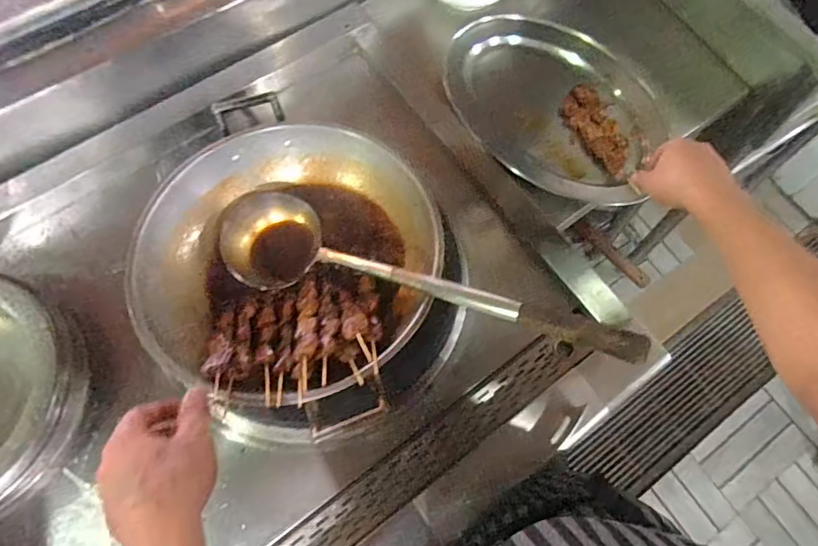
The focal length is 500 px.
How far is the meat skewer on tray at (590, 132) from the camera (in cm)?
73.9
